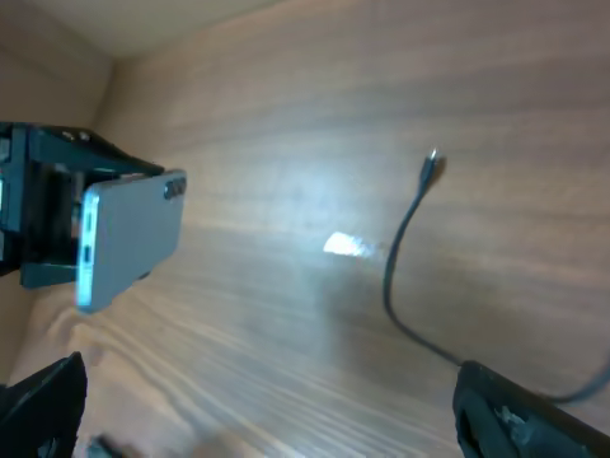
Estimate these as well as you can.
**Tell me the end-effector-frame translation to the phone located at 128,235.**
8.1 centimeters to the left, 3.0 centimeters down, 13.8 centimeters forward.

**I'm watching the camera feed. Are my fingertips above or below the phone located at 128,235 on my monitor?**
Below.

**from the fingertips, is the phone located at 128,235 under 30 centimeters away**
Yes.

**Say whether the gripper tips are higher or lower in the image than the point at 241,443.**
Higher.

